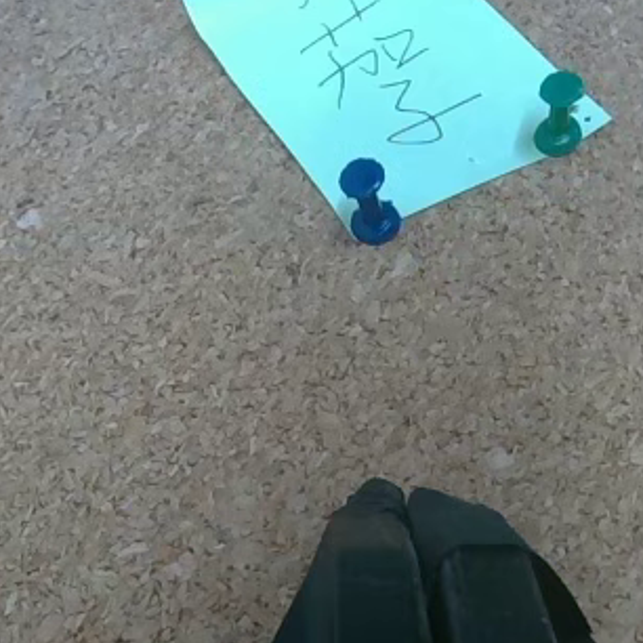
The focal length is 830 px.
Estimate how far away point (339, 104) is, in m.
0.145
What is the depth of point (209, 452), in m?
0.112
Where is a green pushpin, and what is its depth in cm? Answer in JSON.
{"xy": [562, 120], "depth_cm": 13.5}
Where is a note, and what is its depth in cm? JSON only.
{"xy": [379, 57], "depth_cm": 15.1}
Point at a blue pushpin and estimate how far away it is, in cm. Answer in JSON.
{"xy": [375, 204], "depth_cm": 12.4}
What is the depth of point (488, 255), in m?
0.128
